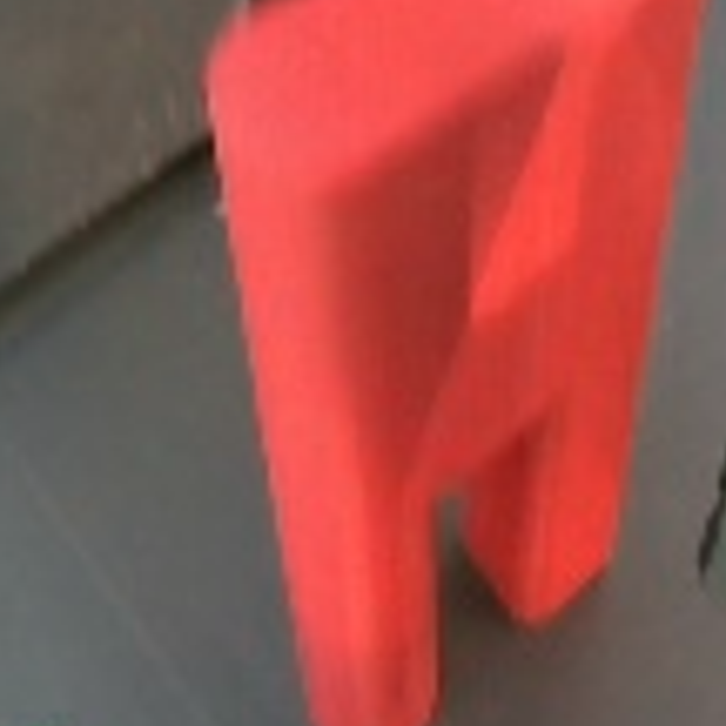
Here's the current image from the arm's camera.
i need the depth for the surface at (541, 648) 192 millimeters
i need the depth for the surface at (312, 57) 118 millimeters
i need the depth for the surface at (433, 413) 132 millimeters
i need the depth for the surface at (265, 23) 122 millimeters
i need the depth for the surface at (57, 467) 222 millimeters
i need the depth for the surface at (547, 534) 177 millimeters
